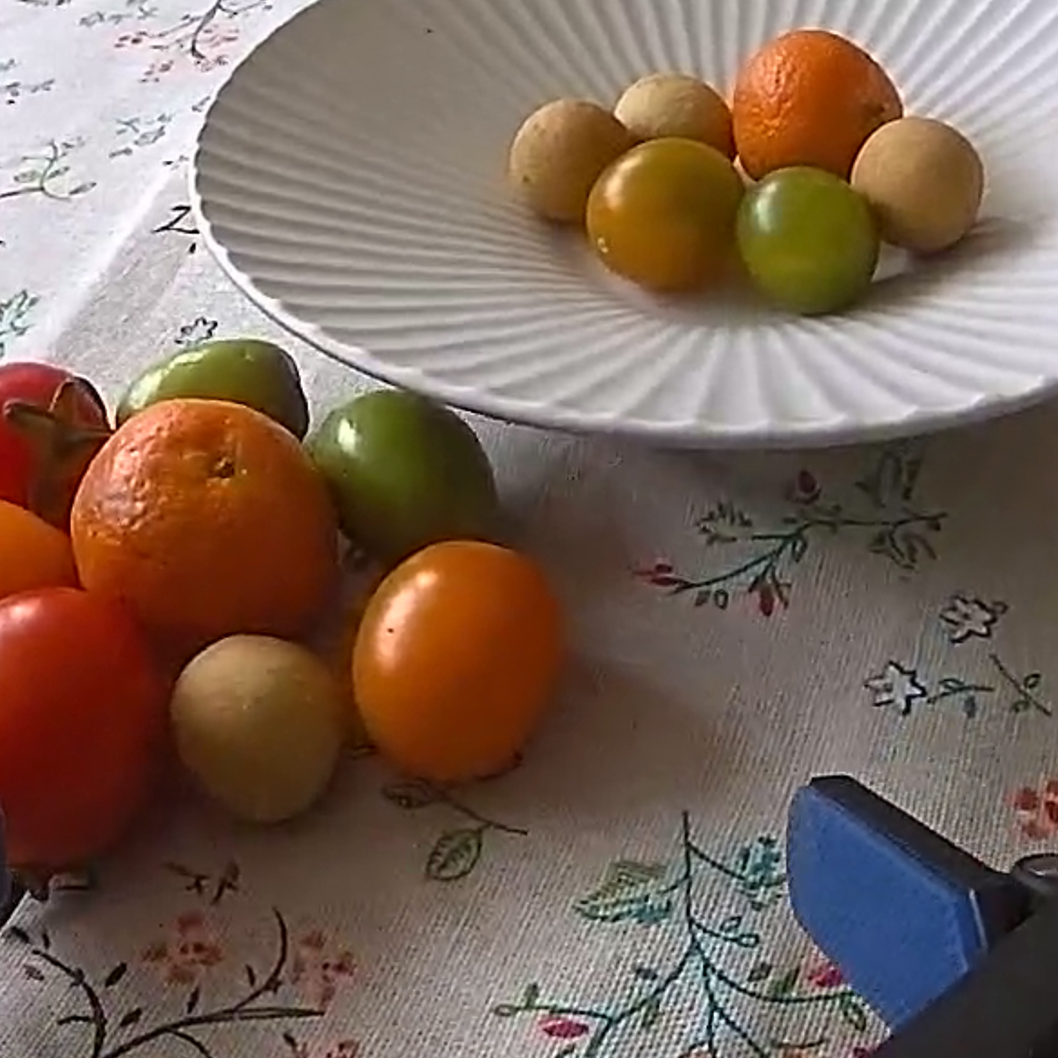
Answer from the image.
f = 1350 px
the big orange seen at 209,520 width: 0.039 metres
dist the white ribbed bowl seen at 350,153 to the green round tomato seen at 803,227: 0.093 metres
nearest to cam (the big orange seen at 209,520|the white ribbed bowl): The big orange
